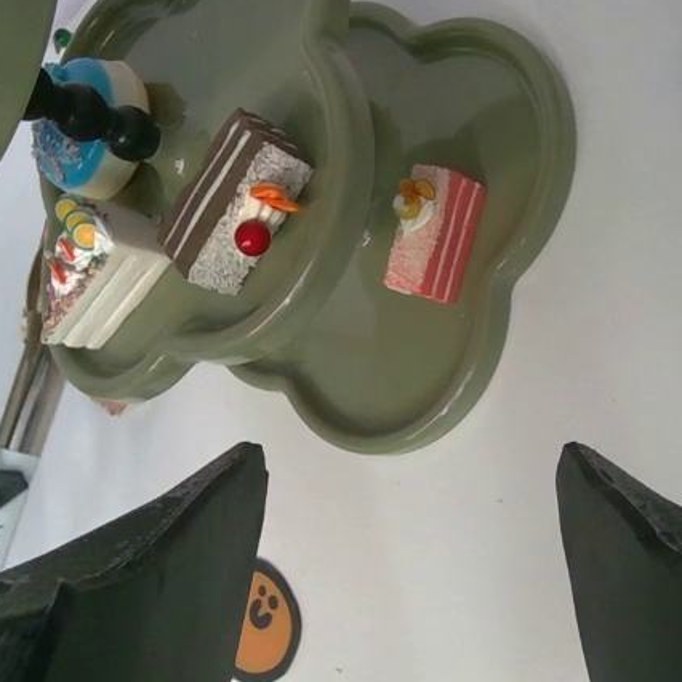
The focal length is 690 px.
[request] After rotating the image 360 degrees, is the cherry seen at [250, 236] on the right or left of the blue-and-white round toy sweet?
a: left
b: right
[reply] b
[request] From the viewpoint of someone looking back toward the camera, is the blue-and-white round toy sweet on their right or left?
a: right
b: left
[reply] a
